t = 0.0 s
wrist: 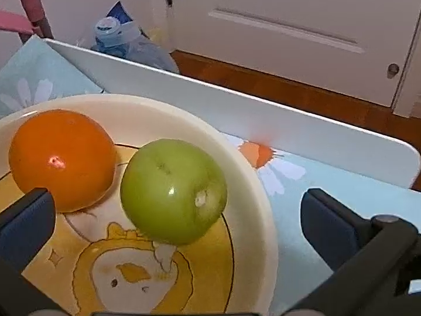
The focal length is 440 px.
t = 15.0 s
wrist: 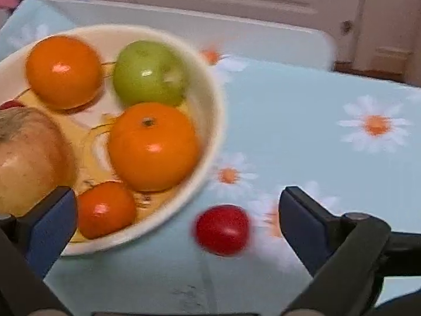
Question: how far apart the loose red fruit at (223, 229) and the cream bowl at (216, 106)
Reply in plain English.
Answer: Straight-line distance, the loose red fruit at (223, 229) to the cream bowl at (216, 106): 8.4 centimeters.

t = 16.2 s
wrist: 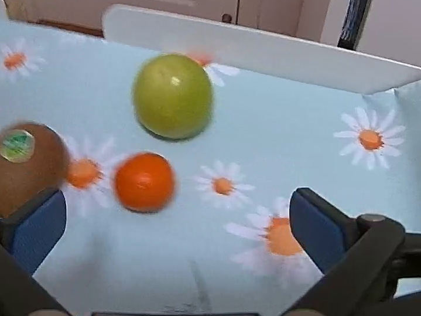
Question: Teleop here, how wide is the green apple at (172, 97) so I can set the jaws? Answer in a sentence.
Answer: The green apple at (172, 97) measures 5.2 centimeters across.

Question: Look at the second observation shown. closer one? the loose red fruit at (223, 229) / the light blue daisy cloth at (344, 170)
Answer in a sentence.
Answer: Looking at the loose red fruit at (223, 229) and the light blue daisy cloth at (344, 170), what sits nearer the lens is the loose red fruit.

